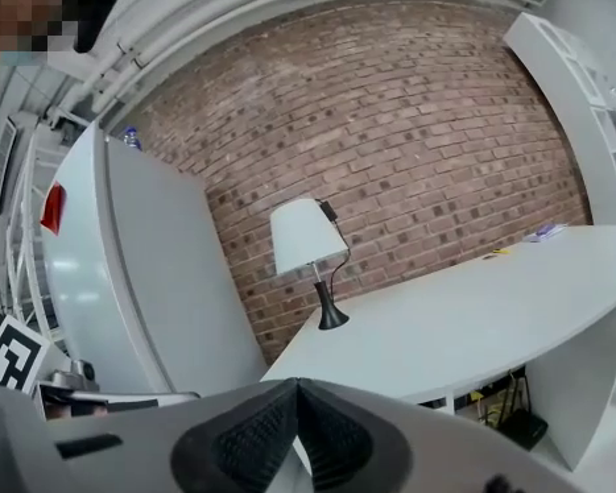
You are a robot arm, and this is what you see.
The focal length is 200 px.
Quick one: depth of the point at (377,363)? Round it.
30 cm

Quick one: depth of the point at (220,181)? Round it.
97 cm

Quick one: depth of the point at (412,284)? Round it.
71 cm

Quick one: depth of the point at (438,181)? Round it.
82 cm

